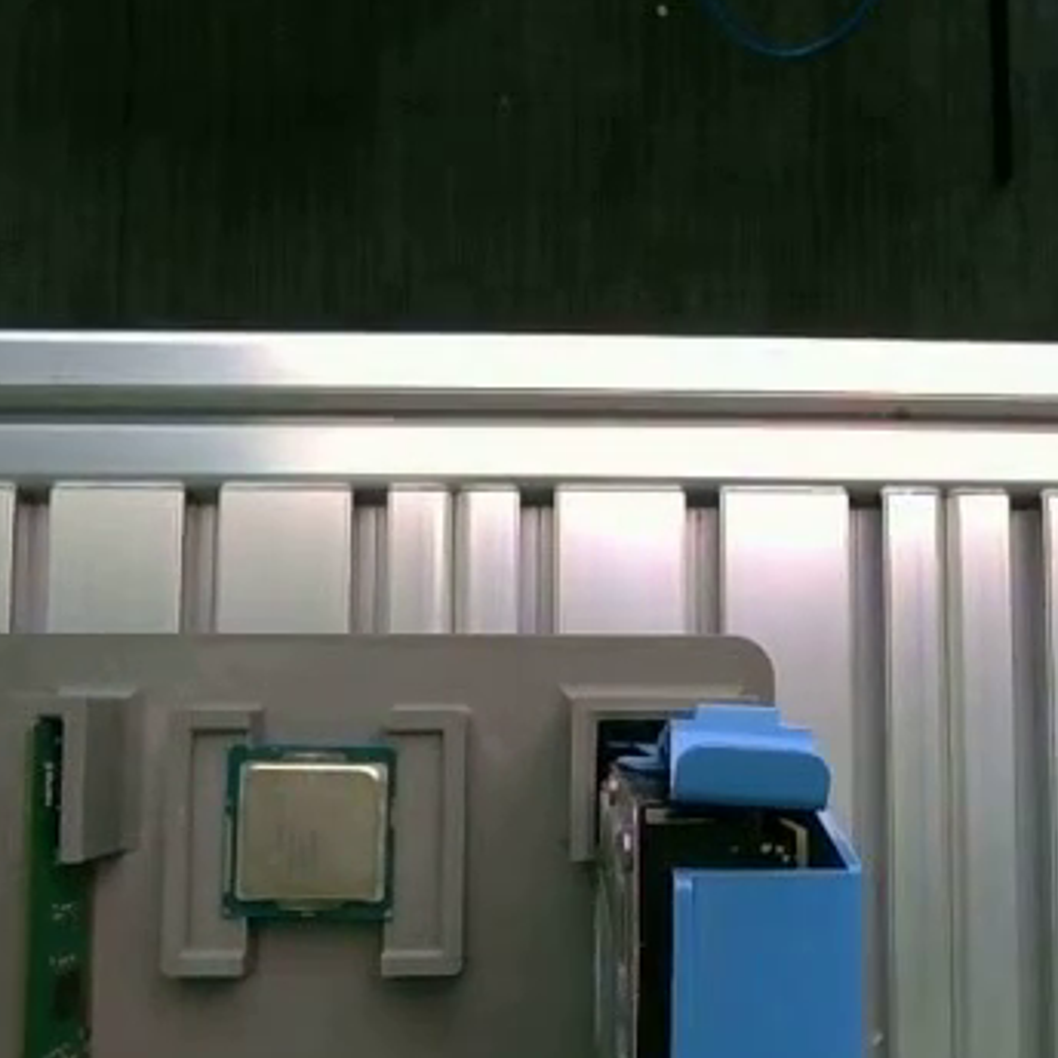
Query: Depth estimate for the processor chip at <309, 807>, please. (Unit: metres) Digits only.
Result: 0.263
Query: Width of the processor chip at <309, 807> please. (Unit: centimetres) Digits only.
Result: 3.4
